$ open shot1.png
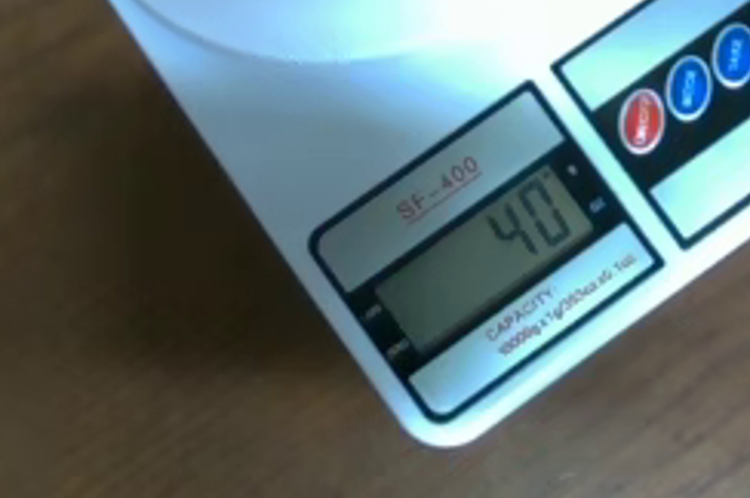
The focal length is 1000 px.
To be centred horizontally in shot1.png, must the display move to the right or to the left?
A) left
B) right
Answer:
A)
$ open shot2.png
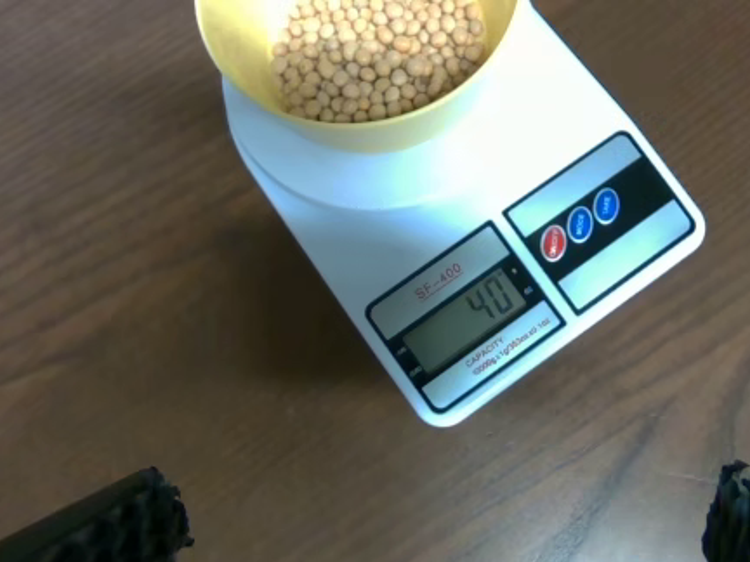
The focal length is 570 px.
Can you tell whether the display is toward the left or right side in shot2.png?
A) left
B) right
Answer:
B)
